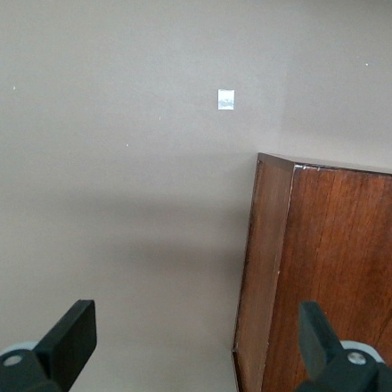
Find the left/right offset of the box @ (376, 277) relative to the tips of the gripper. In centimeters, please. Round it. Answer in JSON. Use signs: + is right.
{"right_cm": 17}
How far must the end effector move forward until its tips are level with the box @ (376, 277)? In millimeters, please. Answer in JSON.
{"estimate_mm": 192}
